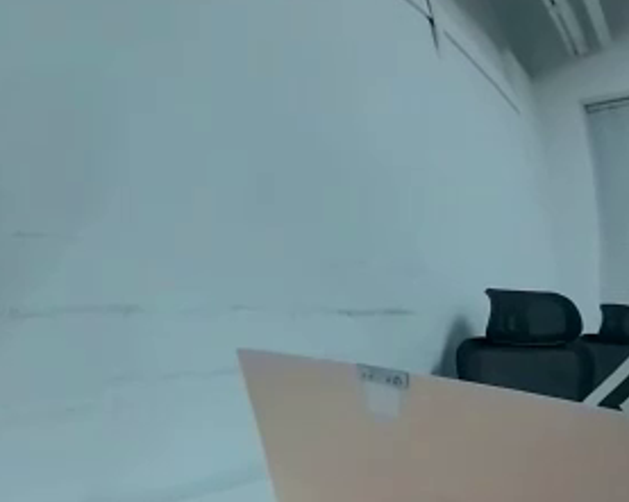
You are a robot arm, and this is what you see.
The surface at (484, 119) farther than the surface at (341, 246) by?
around 0.71 m
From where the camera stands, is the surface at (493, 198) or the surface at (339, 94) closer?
the surface at (339, 94)
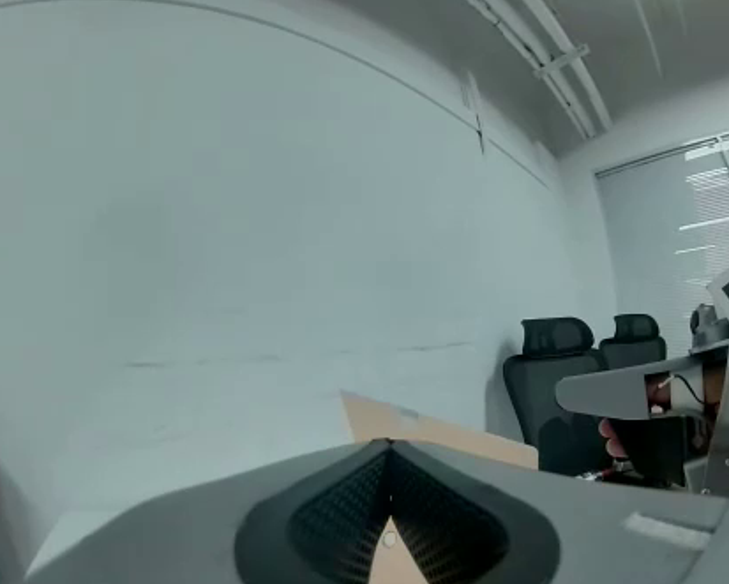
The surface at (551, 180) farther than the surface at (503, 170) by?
around 0.48 m
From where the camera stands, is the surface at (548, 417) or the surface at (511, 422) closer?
the surface at (548, 417)
